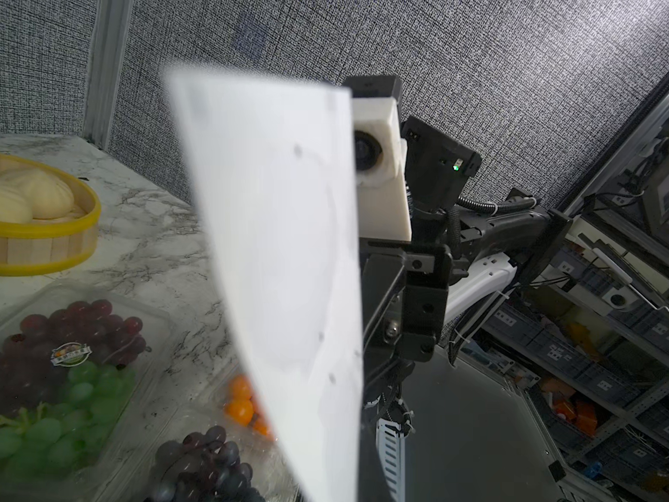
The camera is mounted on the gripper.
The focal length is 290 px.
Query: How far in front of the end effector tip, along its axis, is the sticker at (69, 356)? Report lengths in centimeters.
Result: Still 11.9 centimeters.
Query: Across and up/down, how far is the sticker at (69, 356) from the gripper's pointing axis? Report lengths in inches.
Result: It's 9.0 inches to the left and 3.3 inches down in the gripper's frame.
